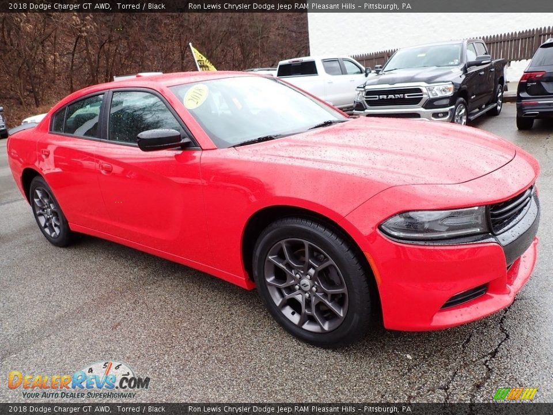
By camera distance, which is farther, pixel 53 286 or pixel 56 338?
pixel 53 286

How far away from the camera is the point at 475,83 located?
27.7ft

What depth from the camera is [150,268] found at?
3.78 metres

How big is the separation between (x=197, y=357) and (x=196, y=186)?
1.03 m

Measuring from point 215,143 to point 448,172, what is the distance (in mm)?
1416

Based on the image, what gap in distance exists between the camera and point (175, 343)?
268cm

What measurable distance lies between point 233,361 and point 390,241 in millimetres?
1142

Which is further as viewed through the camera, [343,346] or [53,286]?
[53,286]

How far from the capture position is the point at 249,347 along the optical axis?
259 centimetres

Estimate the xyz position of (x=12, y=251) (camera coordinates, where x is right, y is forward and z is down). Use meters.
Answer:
(-2.73, 4.51, 0.45)

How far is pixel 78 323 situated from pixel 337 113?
2594 millimetres

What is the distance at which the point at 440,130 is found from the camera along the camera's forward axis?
3029 millimetres

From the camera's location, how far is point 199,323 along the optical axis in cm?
288

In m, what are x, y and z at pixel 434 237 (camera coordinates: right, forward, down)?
(0.74, 2.05, 0.14)

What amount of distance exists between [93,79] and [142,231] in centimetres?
2347

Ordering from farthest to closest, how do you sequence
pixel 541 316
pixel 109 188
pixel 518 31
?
pixel 518 31
pixel 109 188
pixel 541 316

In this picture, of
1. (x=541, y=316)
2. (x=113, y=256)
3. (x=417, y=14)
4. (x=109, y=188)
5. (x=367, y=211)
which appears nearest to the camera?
(x=367, y=211)

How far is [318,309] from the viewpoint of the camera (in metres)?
2.49

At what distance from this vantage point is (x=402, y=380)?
223cm

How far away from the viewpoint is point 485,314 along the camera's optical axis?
2.13 meters

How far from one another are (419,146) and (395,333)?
1118 mm

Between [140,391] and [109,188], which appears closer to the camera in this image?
[140,391]

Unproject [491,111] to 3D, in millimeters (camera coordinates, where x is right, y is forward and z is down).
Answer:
(5154, 10430, -2298)
